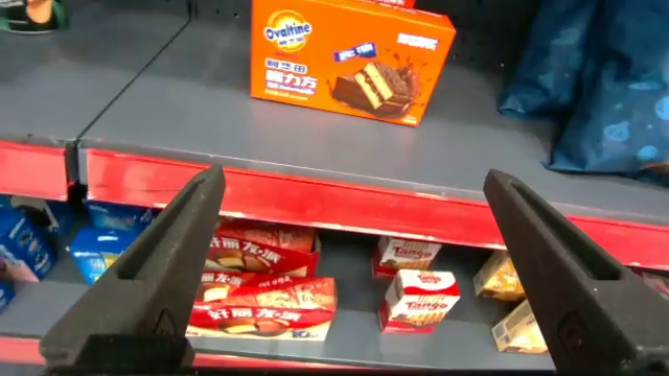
How far from the camera would you say the blue bag at [600, 85] is?
a) 49.9 cm b) 21.6 cm c) 32.8 cm d) 14.2 cm
c
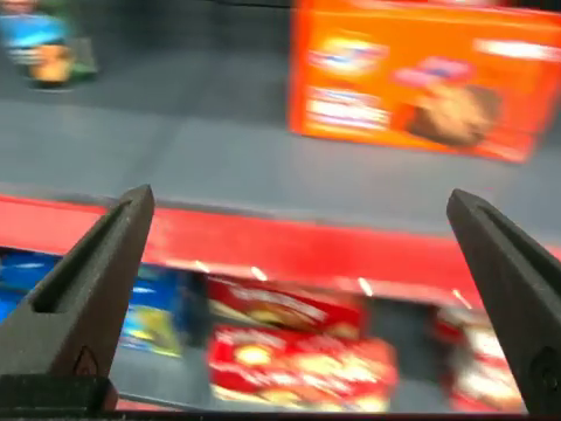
How far from the camera would you say the orange biscuit box at [436, 81] is?
a) 16.4 cm b) 5.3 cm c) 9.3 cm d) 28.7 cm
d
